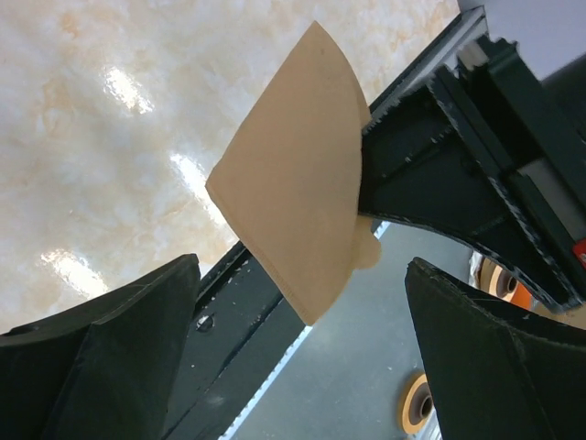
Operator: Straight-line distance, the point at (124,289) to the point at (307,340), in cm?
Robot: The distance is about 33.6 centimetres.
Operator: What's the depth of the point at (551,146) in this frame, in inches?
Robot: Maybe 4.4 inches.
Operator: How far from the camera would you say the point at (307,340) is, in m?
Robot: It's 0.412 metres away.
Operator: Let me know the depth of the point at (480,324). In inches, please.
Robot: Roughly 3.4 inches from the viewpoint.
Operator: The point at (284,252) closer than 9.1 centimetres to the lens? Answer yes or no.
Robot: no
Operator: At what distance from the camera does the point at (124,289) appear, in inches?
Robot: Roughly 4.1 inches from the viewpoint.
